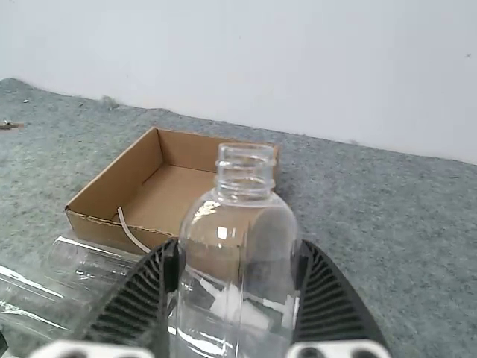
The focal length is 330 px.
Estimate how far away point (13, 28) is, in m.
0.56
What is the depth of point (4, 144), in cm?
46.4
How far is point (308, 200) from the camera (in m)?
0.37
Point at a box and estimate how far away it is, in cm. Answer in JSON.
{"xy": [168, 187], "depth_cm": 38.4}
